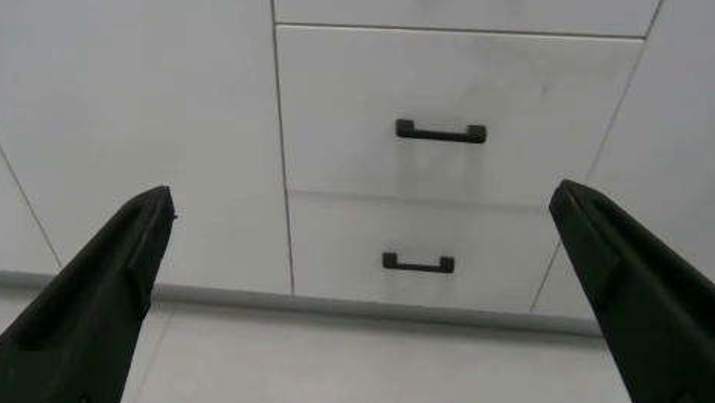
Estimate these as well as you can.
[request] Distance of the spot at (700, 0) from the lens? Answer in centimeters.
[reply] 48.2cm
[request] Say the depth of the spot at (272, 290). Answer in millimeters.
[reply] 753mm
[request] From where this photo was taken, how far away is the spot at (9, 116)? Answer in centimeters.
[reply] 60.5cm
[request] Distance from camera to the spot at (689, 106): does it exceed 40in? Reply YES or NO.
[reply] NO
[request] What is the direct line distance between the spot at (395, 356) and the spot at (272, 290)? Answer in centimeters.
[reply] 22.8cm
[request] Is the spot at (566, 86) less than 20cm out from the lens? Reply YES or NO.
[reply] NO
